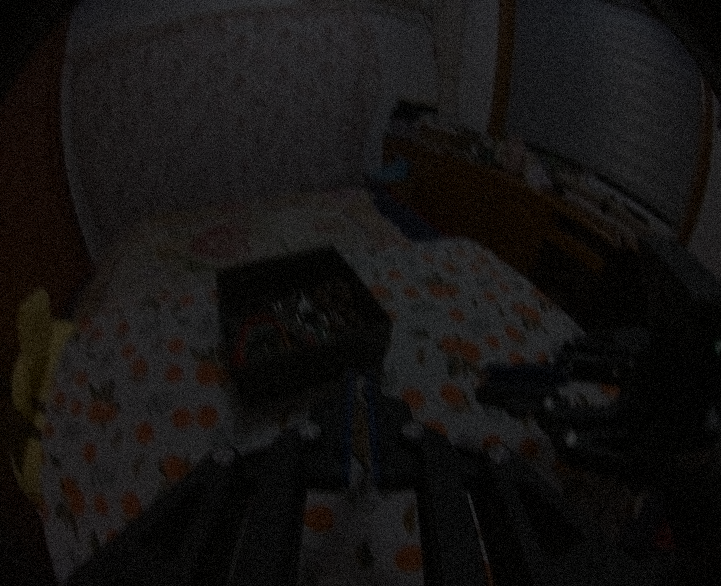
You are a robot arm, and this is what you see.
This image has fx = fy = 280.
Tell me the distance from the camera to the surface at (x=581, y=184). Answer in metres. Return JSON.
{"answer_m": 1.09}
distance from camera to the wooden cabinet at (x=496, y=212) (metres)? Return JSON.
{"answer_m": 1.32}
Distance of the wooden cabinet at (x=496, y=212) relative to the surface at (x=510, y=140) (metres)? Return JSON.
{"answer_m": 0.52}
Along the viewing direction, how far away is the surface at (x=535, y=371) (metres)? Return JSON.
{"answer_m": 0.15}
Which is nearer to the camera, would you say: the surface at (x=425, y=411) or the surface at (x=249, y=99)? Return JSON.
{"answer": "surface at (x=425, y=411)"}
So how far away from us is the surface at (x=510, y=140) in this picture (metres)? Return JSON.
{"answer_m": 1.27}
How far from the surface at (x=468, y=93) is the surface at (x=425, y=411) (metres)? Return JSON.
{"answer_m": 2.28}
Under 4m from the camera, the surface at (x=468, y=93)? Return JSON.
{"answer": true}
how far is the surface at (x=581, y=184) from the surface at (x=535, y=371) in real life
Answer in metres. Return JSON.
{"answer_m": 1.67}
